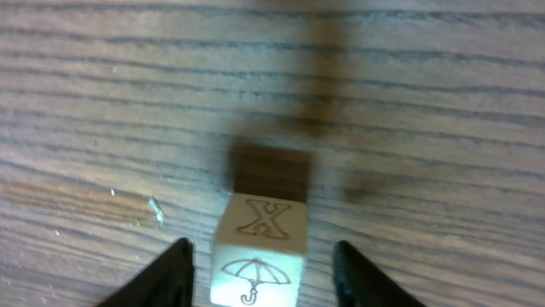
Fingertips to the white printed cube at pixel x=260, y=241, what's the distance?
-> 1.0 cm
